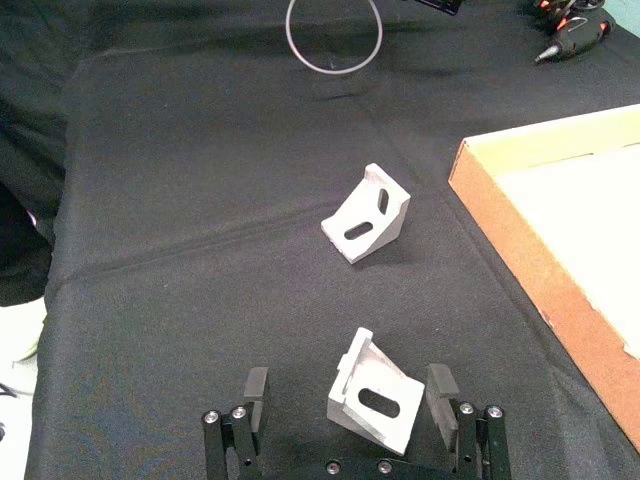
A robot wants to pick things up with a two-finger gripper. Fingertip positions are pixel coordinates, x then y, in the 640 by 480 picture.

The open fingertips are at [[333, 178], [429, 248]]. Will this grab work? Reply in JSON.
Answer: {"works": true}

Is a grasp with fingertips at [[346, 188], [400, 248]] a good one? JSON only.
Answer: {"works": true}

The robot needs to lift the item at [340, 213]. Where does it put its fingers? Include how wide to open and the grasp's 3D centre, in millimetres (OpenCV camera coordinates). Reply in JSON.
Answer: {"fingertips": [[344, 187], [397, 254]], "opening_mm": 63, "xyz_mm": [32, -14, 255]}

